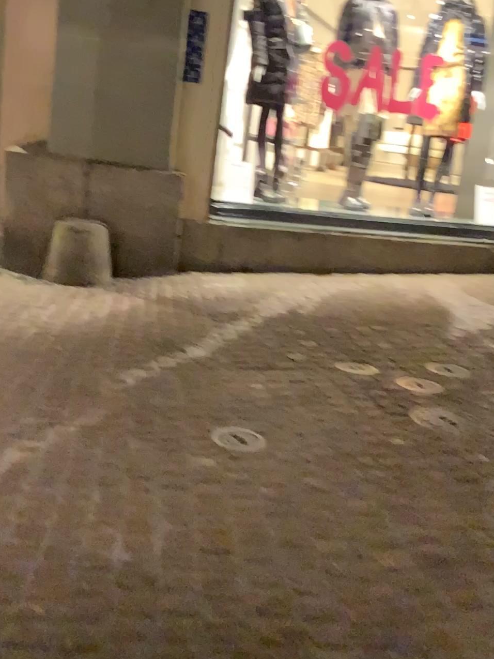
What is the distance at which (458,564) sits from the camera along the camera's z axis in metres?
2.30

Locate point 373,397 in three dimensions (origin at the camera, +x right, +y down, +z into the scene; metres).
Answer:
(0.56, 0.30, 3.65)

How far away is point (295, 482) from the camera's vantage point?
274 centimetres

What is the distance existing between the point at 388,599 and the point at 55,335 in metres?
2.63

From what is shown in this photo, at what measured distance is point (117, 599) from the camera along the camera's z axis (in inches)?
77.8

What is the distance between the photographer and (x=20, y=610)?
1.88 metres

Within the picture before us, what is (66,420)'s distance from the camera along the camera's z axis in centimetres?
312

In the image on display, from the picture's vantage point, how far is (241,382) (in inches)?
147

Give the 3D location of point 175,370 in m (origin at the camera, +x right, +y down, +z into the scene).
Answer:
(-0.33, 0.19, 3.83)

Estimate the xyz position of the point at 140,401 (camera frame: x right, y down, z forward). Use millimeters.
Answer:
(-440, 299, 3393)

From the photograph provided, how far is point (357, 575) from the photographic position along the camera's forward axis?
2.19 metres

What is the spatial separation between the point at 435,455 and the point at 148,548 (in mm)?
1277

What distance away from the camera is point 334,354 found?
4.24 metres

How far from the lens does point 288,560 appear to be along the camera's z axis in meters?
2.24
